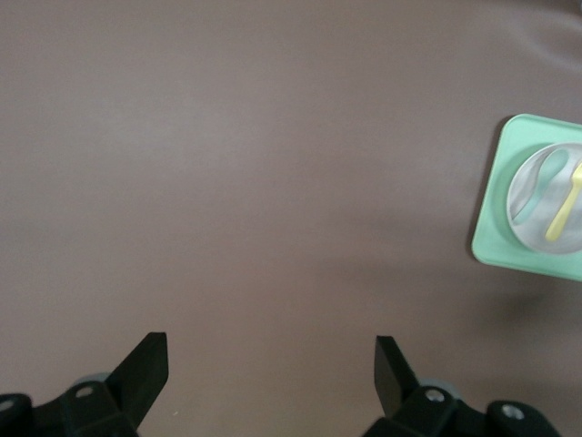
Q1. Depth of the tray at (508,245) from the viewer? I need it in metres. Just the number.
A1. 0.627

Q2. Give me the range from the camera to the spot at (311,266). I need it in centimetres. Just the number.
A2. 62.4

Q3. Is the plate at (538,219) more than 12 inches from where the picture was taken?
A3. yes

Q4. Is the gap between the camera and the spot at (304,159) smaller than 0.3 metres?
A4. no

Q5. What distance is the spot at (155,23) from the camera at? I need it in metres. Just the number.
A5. 0.574

